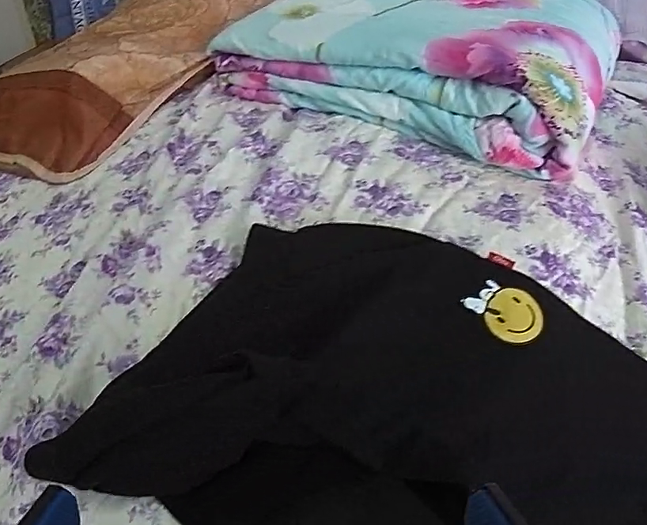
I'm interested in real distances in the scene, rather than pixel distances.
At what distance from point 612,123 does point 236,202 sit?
19.26 inches

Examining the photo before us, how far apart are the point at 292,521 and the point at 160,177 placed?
0.350 m

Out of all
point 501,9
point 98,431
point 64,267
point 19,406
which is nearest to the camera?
point 98,431

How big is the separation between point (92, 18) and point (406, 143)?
43.78 inches

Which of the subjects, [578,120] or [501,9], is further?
[501,9]

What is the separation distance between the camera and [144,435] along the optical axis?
0.227m

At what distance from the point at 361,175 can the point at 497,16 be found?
277 millimetres

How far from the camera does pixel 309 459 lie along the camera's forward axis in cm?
24.0

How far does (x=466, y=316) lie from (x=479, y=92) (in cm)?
24.0

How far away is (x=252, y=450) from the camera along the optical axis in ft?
0.804

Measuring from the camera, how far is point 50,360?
299 mm

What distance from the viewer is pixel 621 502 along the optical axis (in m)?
0.220

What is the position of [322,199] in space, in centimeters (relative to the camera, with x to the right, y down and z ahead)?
(0.0, -5.5, 42.6)

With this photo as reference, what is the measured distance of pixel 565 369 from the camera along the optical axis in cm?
28.3

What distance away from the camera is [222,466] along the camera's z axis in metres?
0.236

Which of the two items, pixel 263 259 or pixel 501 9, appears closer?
pixel 263 259

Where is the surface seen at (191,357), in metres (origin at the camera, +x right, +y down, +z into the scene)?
(-0.079, 0.056, 0.279)

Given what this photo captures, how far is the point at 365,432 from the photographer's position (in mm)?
253

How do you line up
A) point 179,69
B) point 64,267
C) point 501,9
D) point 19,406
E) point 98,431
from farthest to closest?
point 179,69
point 501,9
point 64,267
point 19,406
point 98,431

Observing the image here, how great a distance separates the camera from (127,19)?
66.1cm

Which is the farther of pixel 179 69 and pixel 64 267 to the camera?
pixel 179 69

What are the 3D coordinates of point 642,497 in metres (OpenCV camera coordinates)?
(0.197, 0.126, 0.220)

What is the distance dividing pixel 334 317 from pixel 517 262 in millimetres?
156
